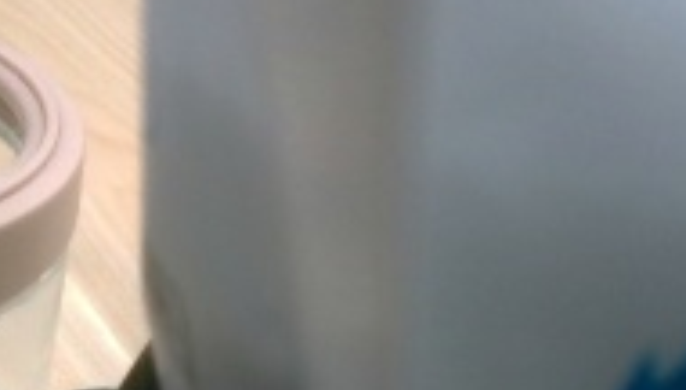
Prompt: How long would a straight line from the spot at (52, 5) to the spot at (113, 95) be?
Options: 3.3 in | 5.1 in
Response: 3.3 in

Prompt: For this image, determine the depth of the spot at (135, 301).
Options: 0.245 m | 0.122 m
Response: 0.245 m

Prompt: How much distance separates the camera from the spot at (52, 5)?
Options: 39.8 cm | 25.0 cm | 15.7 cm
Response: 39.8 cm

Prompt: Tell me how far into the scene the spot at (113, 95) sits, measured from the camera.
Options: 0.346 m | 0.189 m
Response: 0.346 m

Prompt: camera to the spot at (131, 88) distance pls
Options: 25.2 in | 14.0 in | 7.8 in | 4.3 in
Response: 14.0 in

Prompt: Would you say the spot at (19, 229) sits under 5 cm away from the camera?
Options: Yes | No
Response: No

